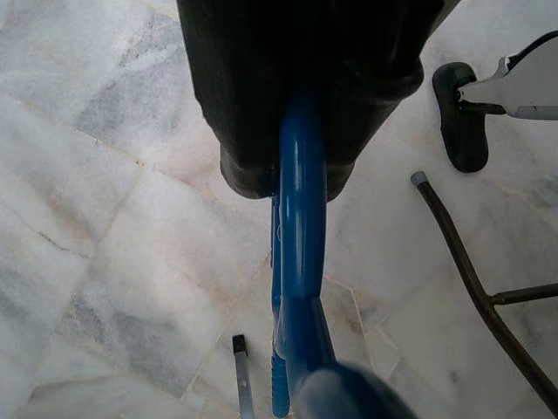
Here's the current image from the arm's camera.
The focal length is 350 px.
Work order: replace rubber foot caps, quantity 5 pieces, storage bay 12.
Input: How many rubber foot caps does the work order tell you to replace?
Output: 5 pieces
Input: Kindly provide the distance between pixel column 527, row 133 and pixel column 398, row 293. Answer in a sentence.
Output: Between pixel column 527, row 133 and pixel column 398, row 293, the distance is 0.375 m.
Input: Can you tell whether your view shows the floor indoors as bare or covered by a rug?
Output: Bare
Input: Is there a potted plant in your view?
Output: No, there is no potted plant in view.
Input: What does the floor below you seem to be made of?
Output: It seems to be made of marble tiles.
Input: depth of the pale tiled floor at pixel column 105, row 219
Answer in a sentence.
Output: The distance from the camera to the pale tiled floor at pixel column 105, row 219 is 0.632 m.
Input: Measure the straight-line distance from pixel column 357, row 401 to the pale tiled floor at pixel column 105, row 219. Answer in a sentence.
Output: The Euclidean distance from pixel column 357, row 401 to the pale tiled floor at pixel column 105, row 219 measures 0.657 m.
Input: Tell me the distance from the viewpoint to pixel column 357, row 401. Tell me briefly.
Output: The depth of pixel column 357, row 401 is 0.062 m.
